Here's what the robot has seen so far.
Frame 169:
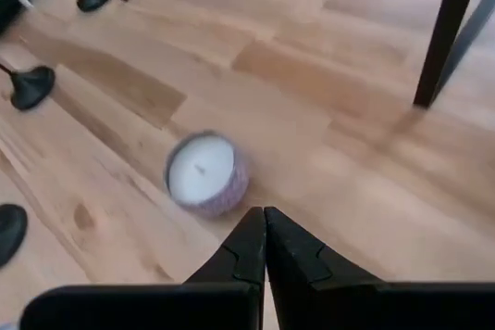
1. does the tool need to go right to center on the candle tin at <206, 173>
no
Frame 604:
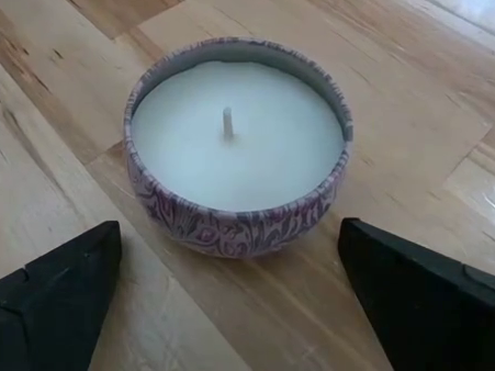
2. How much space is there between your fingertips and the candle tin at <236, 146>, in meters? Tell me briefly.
0.03 meters away.
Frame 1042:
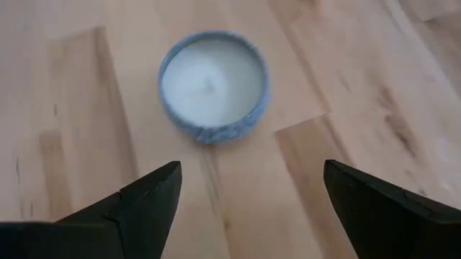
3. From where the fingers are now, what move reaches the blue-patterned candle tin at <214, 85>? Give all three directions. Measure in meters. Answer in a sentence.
I'd say 0.02 meters to the left, 0.03 meters up and 0.04 meters forward.
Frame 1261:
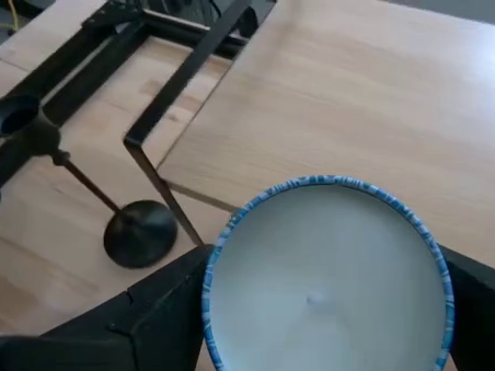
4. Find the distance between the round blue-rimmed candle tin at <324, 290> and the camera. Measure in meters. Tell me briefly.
Maybe 0.09 meters.
